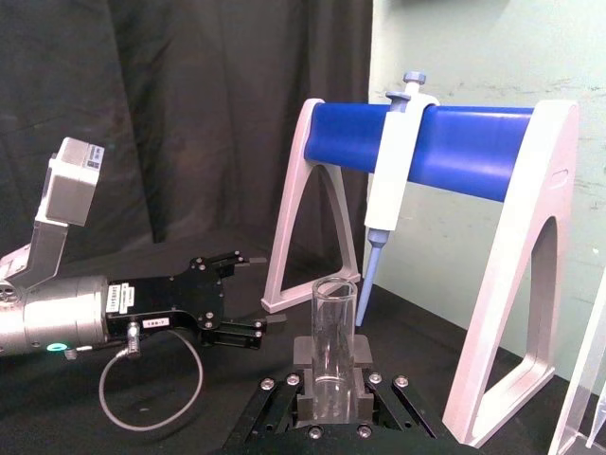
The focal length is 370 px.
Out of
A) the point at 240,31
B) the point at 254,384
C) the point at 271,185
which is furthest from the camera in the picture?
the point at 271,185

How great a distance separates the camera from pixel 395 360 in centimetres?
42.2

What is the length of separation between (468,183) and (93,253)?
0.662 m

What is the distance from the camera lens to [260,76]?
757 millimetres

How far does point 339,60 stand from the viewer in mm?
791

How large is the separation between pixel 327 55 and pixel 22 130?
1.864 ft

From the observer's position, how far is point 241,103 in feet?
2.492

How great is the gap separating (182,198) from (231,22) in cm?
35.3

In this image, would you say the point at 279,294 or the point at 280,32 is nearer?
the point at 279,294

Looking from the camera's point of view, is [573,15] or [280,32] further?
[280,32]

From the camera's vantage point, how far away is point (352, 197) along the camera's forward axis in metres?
0.904

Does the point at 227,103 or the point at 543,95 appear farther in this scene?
the point at 227,103

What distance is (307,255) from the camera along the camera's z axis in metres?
0.694

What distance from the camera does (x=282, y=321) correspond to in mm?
334

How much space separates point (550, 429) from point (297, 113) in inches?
26.95

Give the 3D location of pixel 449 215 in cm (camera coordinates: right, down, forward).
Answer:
(31.2, -2.7, 78.9)

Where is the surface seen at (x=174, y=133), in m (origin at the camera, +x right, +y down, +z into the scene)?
(-0.244, -0.182, 0.712)

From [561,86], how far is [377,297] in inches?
17.16

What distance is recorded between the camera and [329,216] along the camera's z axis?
36.32 inches

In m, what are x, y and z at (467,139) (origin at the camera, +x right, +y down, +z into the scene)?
(0.132, -0.070, 0.296)

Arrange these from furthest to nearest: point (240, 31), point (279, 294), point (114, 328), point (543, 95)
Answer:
1. point (240, 31)
2. point (543, 95)
3. point (279, 294)
4. point (114, 328)

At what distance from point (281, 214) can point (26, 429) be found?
338mm

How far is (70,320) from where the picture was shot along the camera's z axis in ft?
0.940
